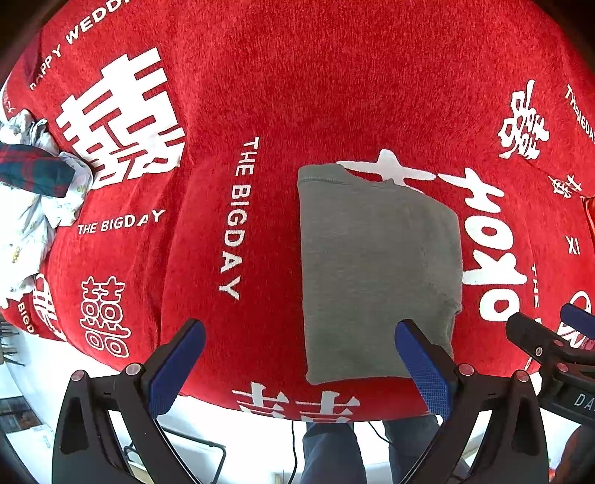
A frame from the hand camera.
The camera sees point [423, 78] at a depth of 23.2 cm.
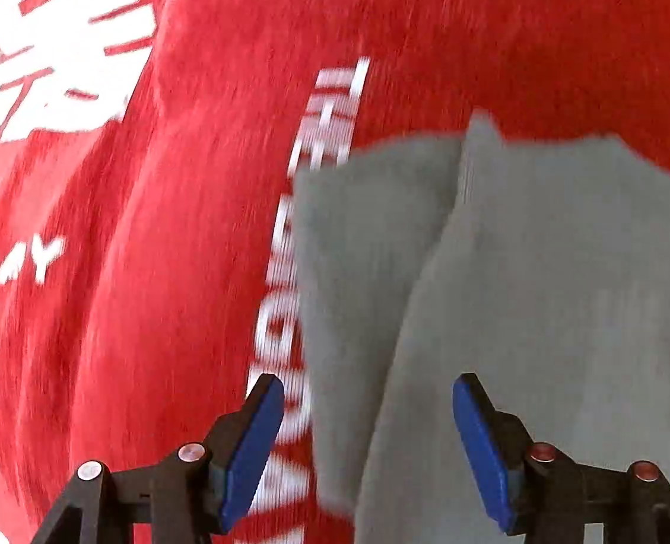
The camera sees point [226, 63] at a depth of 21.6 cm.
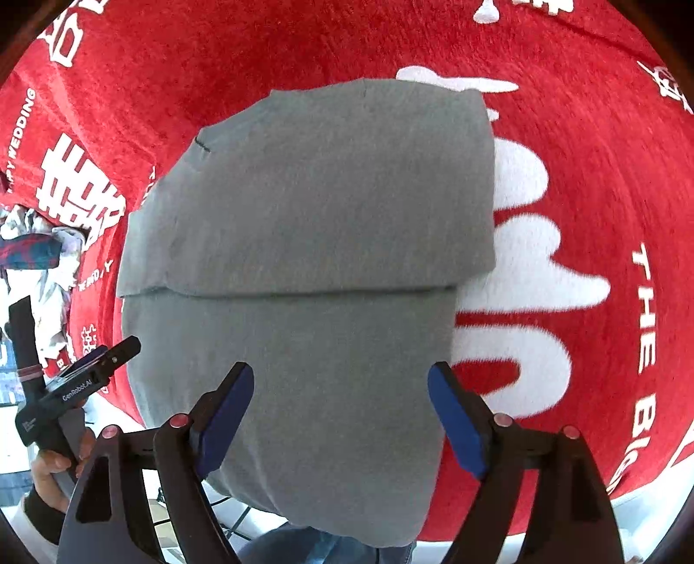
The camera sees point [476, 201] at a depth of 14.5 cm.
